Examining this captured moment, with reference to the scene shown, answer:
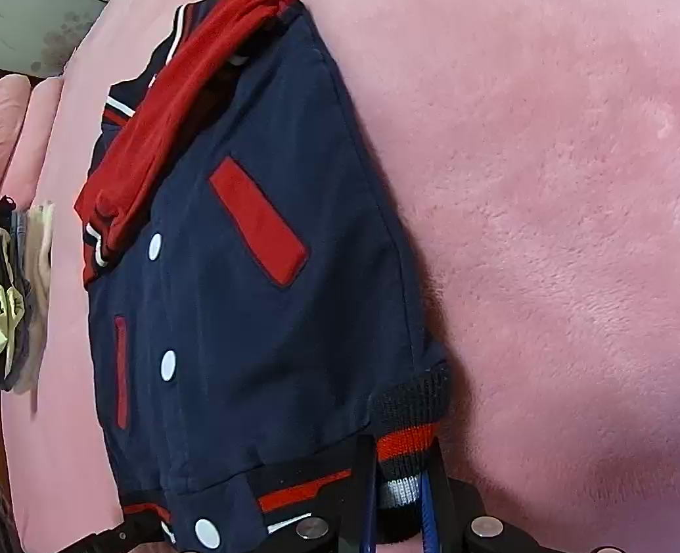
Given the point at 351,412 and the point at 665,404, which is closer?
the point at 665,404

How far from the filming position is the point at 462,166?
144 millimetres

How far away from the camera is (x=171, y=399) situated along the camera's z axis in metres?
0.226

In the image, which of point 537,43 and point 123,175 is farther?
point 123,175

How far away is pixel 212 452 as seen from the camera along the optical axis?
19.3 centimetres

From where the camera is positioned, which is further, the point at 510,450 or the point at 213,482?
the point at 213,482

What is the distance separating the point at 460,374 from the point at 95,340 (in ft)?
1.239

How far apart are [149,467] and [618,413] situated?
31.2 centimetres

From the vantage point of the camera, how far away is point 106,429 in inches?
12.98

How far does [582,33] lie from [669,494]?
0.570ft

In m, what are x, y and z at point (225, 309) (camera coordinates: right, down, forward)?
(-0.059, 0.015, 0.199)

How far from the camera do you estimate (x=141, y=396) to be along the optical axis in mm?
280

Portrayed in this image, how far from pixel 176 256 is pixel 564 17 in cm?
24.8

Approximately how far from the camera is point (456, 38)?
150mm

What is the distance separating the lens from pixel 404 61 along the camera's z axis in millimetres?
164

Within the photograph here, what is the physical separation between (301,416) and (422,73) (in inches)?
6.18

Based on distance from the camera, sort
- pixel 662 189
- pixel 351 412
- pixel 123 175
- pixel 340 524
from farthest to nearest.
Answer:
1. pixel 123 175
2. pixel 351 412
3. pixel 662 189
4. pixel 340 524

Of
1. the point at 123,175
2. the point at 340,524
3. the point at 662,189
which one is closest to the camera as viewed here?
the point at 340,524

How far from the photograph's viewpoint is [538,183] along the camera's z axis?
4.97 inches

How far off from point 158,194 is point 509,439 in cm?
29.2

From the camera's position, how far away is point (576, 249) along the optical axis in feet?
0.382

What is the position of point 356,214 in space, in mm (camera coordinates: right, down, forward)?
(6, -25, 159)

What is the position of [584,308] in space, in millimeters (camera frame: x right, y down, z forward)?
(78, 8, 112)
